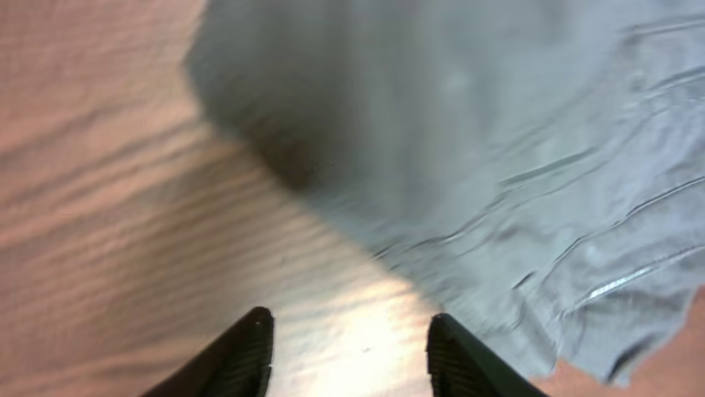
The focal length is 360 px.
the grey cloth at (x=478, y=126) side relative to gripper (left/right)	right
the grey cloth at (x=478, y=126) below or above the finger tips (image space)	above
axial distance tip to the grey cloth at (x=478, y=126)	4.4 in
